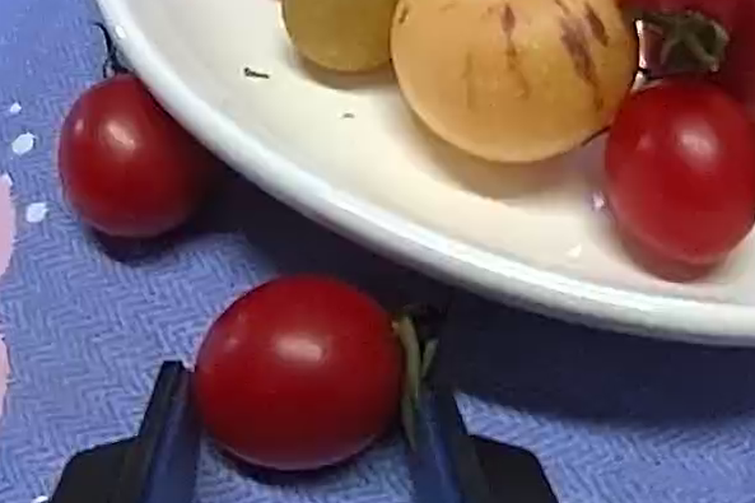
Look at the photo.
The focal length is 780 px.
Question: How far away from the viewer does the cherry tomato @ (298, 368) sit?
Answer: approximately 107 mm

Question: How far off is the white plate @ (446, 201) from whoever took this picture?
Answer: approximately 141 mm

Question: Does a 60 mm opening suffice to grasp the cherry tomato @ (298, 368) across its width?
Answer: yes

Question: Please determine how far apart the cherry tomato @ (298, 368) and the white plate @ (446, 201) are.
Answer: approximately 48 mm

